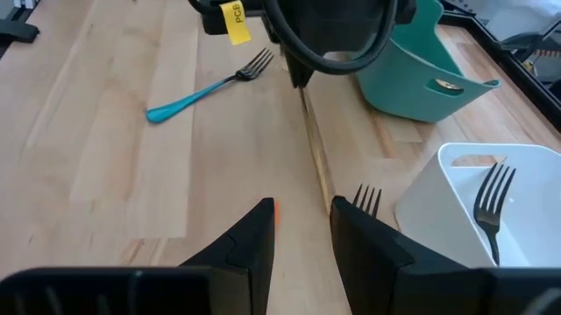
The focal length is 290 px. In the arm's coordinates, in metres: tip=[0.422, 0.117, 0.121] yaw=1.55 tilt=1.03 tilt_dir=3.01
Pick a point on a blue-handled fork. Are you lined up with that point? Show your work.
Blue-handled fork: at (160, 114)
Spot straight below the gripper: (260, 291)
Error right in the image ≈ -0.110 m
Error up in the image ≈ 0.161 m
Image right, in the arm's axes = (cos(yaw), sin(yaw)) = (cos(1.55), sin(1.55)) = (0.021, 1.000)
Image up, in the arm's axes = (-sin(yaw), cos(yaw)) = (-1.000, 0.021)
Move = error right · image right + error up · image up = -0.110 · (0.021, 1.000) + 0.161 · (-1.000, 0.021) = (-0.163, -0.107) m
New position = tip + move = (0.422, 0.117) + (-0.163, -0.107) = (0.259, 0.010) m
Distance to move = √((-0.163)² + (-0.107)²) = 0.195 m
Lined up (within 0.02 m)? 0.195 ≥ 0.02, so no
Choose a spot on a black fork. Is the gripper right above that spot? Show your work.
Black fork: at (492, 193)
Spot straight below the gripper: (260, 291)
Error right in the image ≈ 0.215 m
Error up in the image ≈ 0.087 m
Image right, in the arm's axes = (cos(yaw), sin(yaw)) = (cos(1.55), sin(1.55)) = (0.021, 1.000)
Image up, in the arm's axes = (-sin(yaw), cos(yaw)) = (-1.000, 0.021)
Move = error right · image right + error up · image up = 0.215 · (0.021, 1.000) + 0.087 · (-1.000, 0.021) = (-0.082, 0.217) m
New position = tip + move = (0.422, 0.117) + (-0.082, 0.217) = (0.340, 0.334) m
Distance to move = √((-0.082)² + 0.217²) = 0.232 m
Lined up (within 0.02 m)? 0.232 ≥ 0.02, so no
